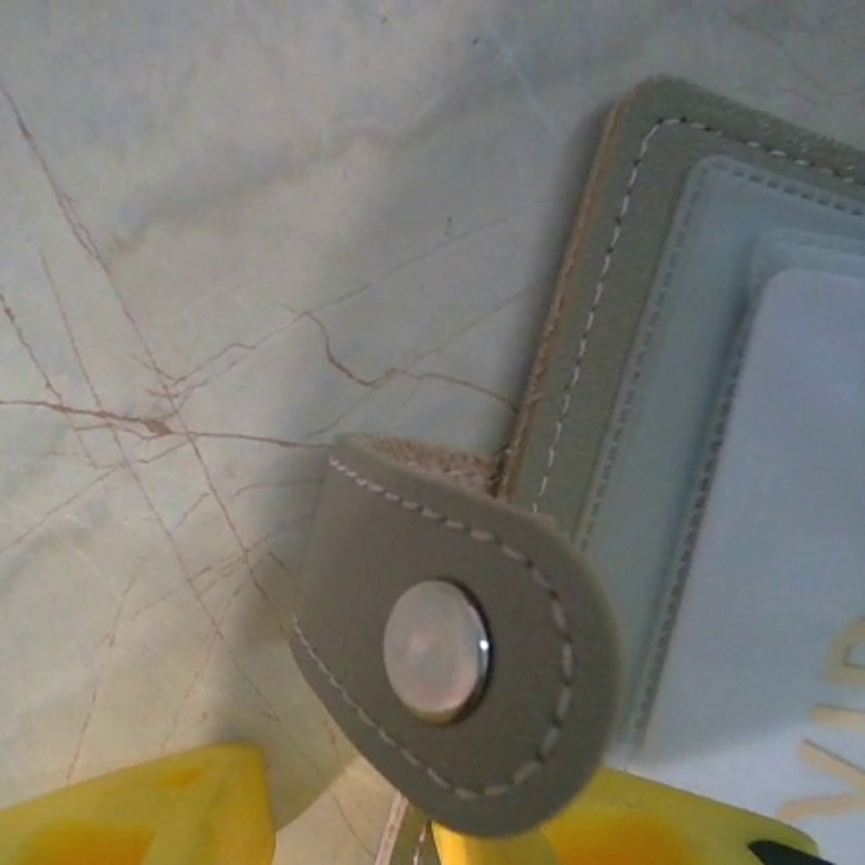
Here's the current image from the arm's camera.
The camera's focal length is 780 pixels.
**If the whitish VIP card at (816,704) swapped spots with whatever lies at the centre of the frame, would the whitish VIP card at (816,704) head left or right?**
Left.

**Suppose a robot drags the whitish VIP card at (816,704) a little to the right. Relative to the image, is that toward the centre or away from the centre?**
Away from the centre.

